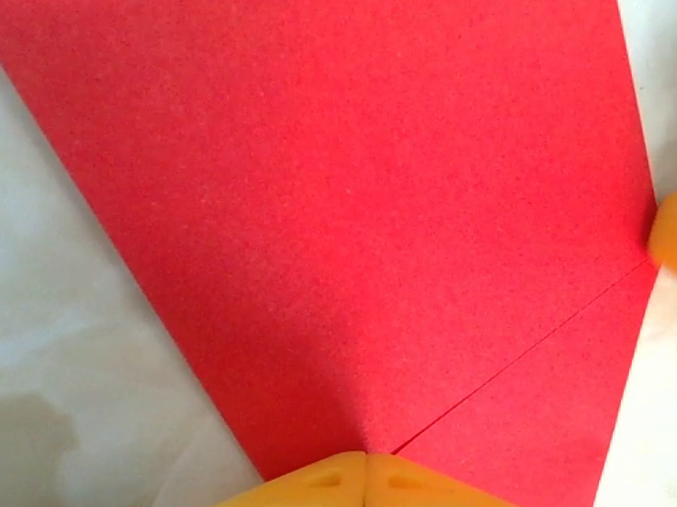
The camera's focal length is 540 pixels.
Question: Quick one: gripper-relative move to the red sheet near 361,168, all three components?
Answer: Left by 0.1 cm, then up by 5.2 cm, then forward by 1.2 cm

